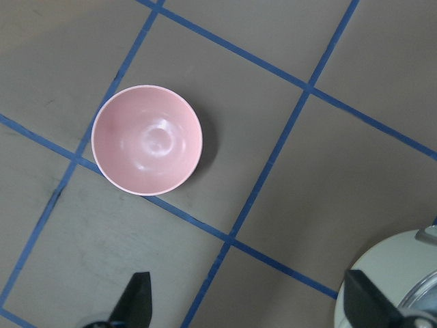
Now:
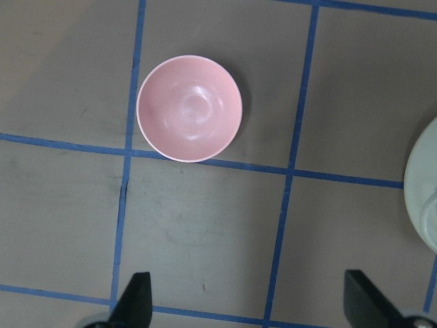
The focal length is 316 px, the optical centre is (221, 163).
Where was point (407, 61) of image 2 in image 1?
[378, 174]
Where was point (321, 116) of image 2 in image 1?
[278, 195]
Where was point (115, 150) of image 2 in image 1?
[64, 151]
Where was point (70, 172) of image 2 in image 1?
[11, 157]
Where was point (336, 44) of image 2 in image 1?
[316, 132]
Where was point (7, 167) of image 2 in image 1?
out of view
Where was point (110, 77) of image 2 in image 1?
[90, 81]
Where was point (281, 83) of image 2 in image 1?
[251, 148]
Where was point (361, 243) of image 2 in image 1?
out of view
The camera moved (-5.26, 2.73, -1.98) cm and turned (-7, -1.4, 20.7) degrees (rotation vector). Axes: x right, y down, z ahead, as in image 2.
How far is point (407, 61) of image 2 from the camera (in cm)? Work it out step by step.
Same point in image 1: (378, 174)
Lens distortion: small
With the camera's turn undone = (378, 174) rotated by (7, 1.4, -20.7) degrees = (376, 77)
Disparity in x = 376 - 407 = -31 px
Pixels from centre = 376 - 221 = 155 px
Depth = (focal length * move right - pixels from centre * move ahead) / disparity = (316 * (-5.26) - 155 * (-1.98)) / (-31) = (-1662.16 - (-306.9)) / (-31) = -1355.26 / (-31) = 43.7 cm
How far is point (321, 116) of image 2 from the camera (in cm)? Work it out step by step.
Same point in image 1: (278, 195)
Lens distortion: small
With the camera's turn undone = (278, 195) rotated by (7, 1.4, -20.7) degrees = (287, 134)
Disparity in x = 287 - 321 = -34 px
Pixels from centre = 287 - 221 = 66 px
Depth = (focal length * move right - pixels from centre * move ahead) / disparity = (316 * (-5.26) - 66 * (-1.98)) / (-34) = (-1662.16 - (-130.68)) / (-34) = -1531.48 / (-34) = 45.0 cm
